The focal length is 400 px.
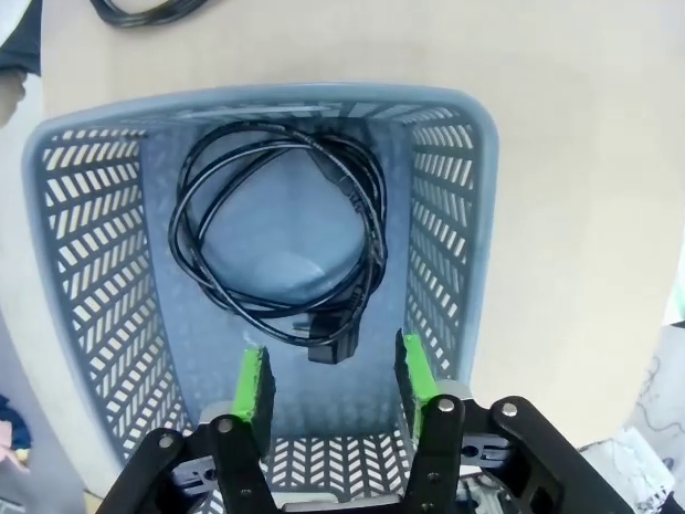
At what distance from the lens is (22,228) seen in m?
1.178

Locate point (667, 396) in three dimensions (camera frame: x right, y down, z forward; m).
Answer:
(1.786, 0.750, 1.576)

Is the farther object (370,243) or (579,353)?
(579,353)

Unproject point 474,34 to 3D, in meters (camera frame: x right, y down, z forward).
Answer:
(0.096, -0.163, 0.252)

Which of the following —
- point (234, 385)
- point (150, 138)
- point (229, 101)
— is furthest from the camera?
point (234, 385)

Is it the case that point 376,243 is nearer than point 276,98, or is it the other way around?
point 276,98

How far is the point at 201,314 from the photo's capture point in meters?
0.318

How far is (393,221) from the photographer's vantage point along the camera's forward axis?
29.8 cm

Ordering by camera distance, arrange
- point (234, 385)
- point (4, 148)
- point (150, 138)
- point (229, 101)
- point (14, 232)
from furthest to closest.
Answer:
point (14, 232) → point (4, 148) → point (234, 385) → point (150, 138) → point (229, 101)

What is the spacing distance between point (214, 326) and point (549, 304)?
0.972 ft

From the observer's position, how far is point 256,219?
294 mm

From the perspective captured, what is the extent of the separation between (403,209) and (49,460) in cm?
246.4

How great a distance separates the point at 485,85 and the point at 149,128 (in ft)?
0.779

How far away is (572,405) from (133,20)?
55.0cm

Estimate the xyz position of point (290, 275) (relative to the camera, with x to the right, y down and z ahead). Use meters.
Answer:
(-0.041, 0.015, 0.310)

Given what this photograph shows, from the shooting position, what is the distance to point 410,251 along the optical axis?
0.978ft

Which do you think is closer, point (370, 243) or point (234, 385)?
point (370, 243)

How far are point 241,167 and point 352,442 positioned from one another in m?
0.267

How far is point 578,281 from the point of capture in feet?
1.061

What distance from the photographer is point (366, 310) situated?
322mm

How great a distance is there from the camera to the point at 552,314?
334mm

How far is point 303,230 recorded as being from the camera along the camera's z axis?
0.979 feet

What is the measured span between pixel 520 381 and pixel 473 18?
329 mm
